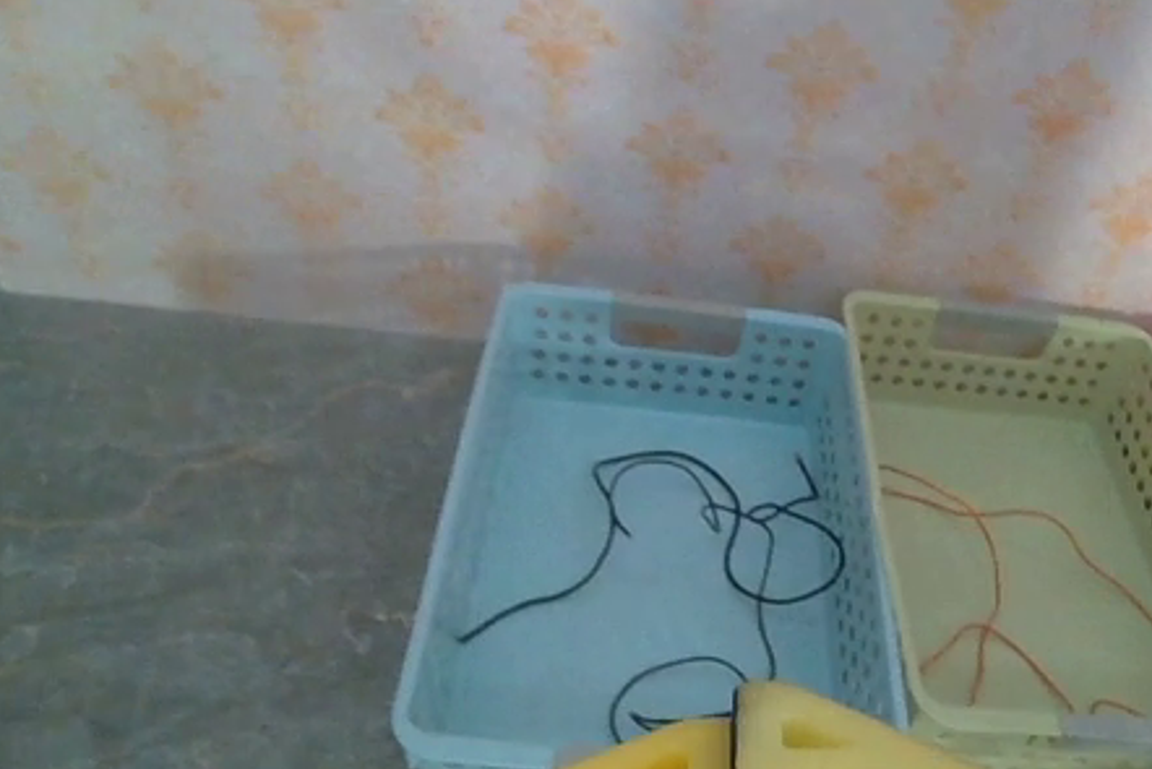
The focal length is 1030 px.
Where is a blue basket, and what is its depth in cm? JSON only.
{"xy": [592, 374], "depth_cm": 63.4}
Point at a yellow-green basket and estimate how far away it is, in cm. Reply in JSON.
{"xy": [1028, 410], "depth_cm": 70.0}
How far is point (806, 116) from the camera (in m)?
0.583
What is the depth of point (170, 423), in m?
0.591
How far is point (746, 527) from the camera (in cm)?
59.4
